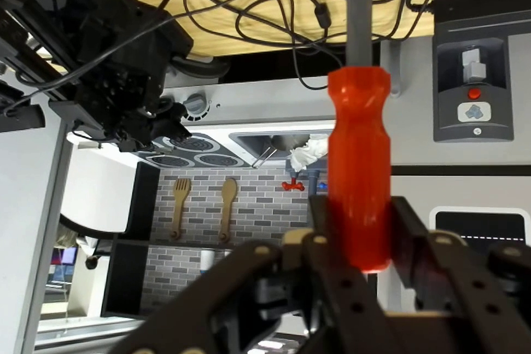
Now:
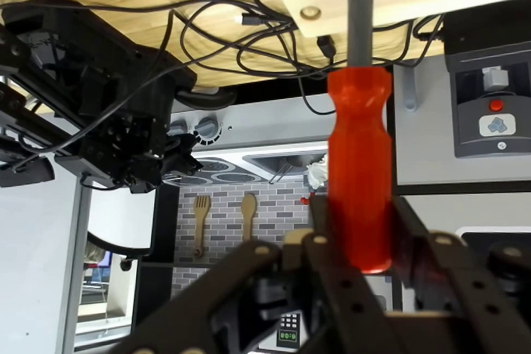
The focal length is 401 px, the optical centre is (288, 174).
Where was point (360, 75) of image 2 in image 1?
moved
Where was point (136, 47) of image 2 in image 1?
[138, 4]
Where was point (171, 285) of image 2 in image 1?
[146, 266]
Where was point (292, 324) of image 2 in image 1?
hidden
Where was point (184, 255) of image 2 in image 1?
[160, 237]
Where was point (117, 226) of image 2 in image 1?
[92, 208]
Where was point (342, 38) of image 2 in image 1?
[338, 9]
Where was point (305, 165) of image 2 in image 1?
[289, 149]
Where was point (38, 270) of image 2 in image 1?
[6, 243]
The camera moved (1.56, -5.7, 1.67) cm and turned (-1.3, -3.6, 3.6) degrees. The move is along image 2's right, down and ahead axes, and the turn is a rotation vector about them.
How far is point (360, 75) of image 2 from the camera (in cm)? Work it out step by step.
In image 1: it moved, so can't triangulate
Estimated depth ≈ 15.4 cm
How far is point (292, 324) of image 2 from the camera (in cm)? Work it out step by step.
In image 1: hidden, so can't triangulate
Estimated depth ≈ 80.1 cm
